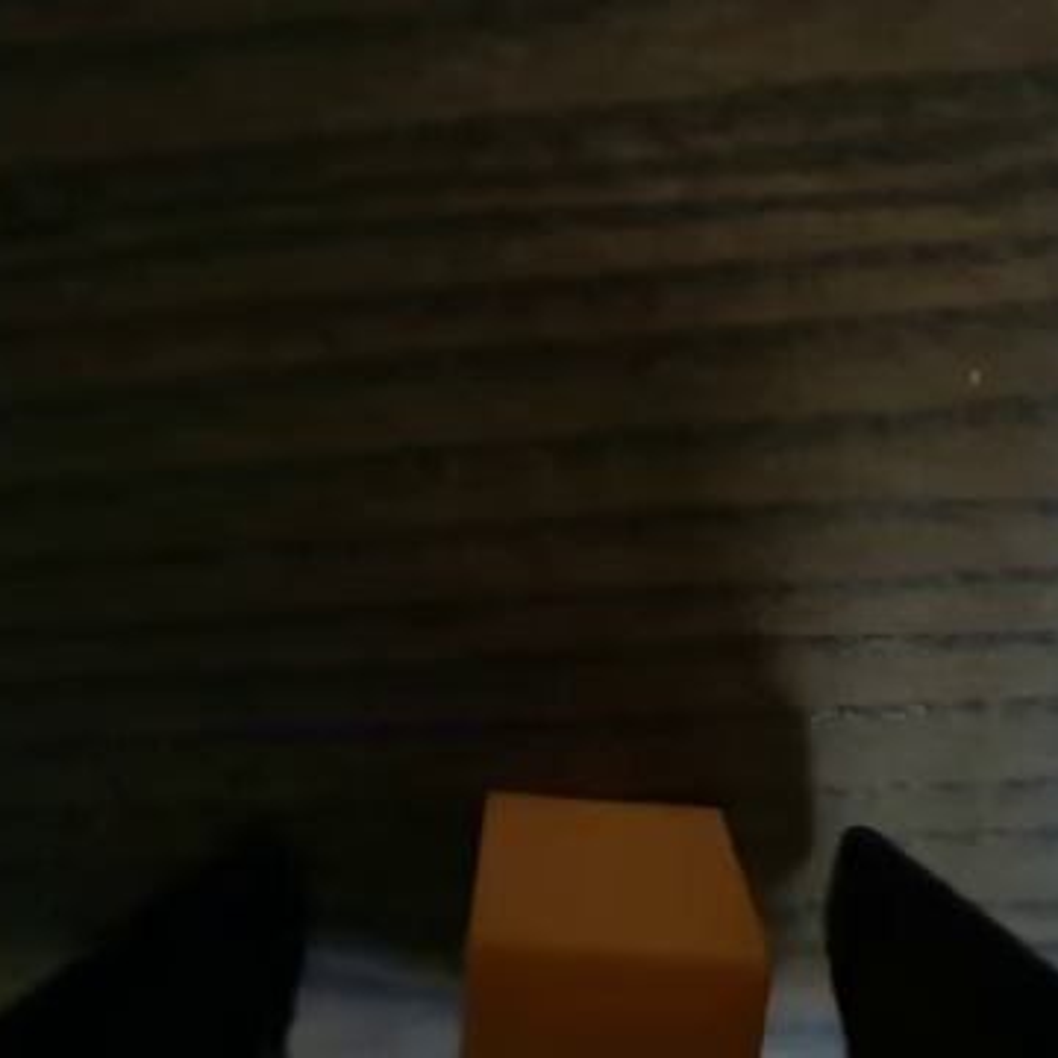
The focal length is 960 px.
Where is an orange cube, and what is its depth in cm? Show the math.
Position in the image: (618, 968)
Edges: (471, 925), (759, 925)
Apparent size = 759 - 471 = 288 px
True size ≈ 2.5 cm
Depth = focal length × true size / apparent size = 960 × 2.5 / 288 = 8.3 cm
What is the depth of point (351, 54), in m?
0.090
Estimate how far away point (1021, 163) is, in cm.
9.2
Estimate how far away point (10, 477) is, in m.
0.097
